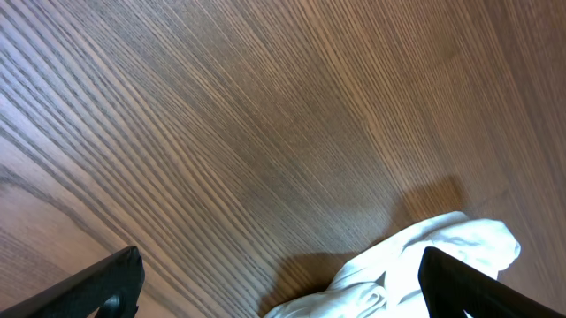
Tell me how far into the scene point [374, 203] sits, measured from the camera. [centimetres]
27.1

Could you tell me how far apart point [495, 126] and point [214, 205] really are (centimetres)?
26.7

What distance separates point [232, 34] from the camera (centimetres)?
19.7

